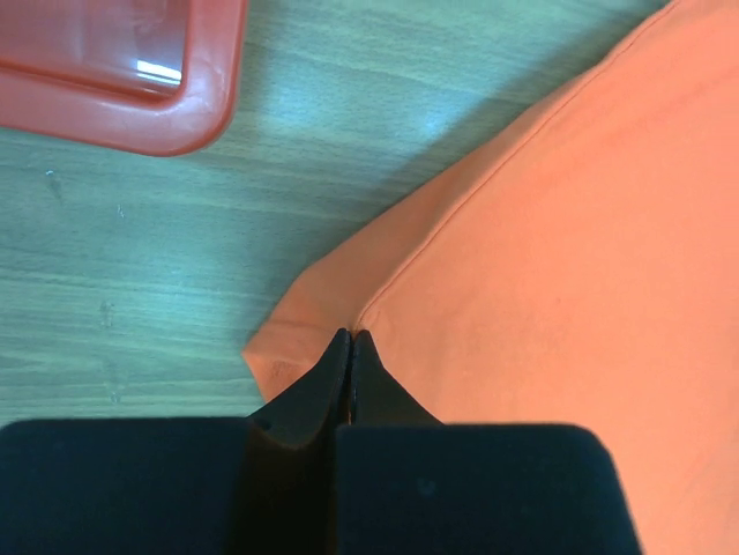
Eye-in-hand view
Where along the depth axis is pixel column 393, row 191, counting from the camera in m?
Approximately 0.216 meters.
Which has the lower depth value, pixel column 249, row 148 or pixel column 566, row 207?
Pixel column 249, row 148.
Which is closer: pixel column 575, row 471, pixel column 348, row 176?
Pixel column 575, row 471.
